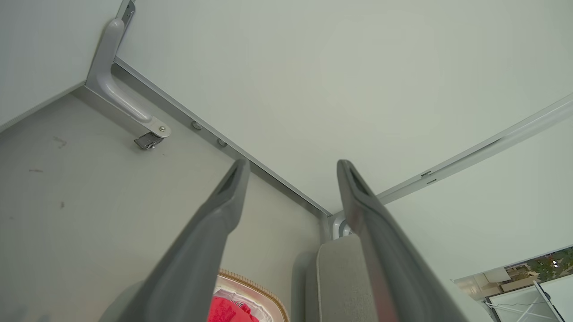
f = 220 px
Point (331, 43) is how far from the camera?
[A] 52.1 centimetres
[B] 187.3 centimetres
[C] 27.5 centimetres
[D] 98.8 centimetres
A
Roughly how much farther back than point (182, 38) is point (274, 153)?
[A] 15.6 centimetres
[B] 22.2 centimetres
B
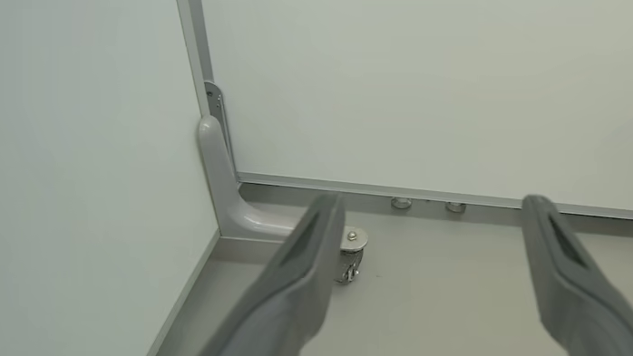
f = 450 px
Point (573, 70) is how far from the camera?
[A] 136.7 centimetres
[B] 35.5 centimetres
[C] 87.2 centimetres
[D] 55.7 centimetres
D
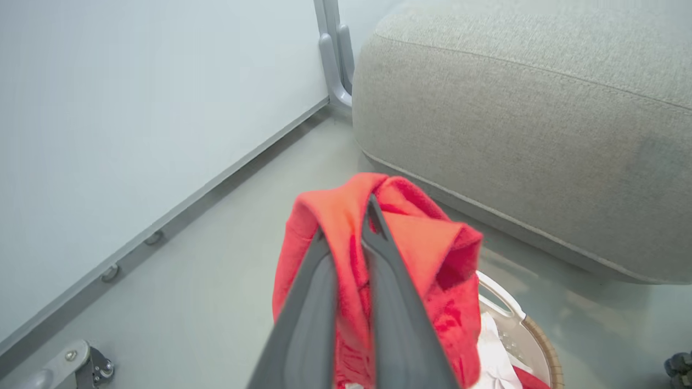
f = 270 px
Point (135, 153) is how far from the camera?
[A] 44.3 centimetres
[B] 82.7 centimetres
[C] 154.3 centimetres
A
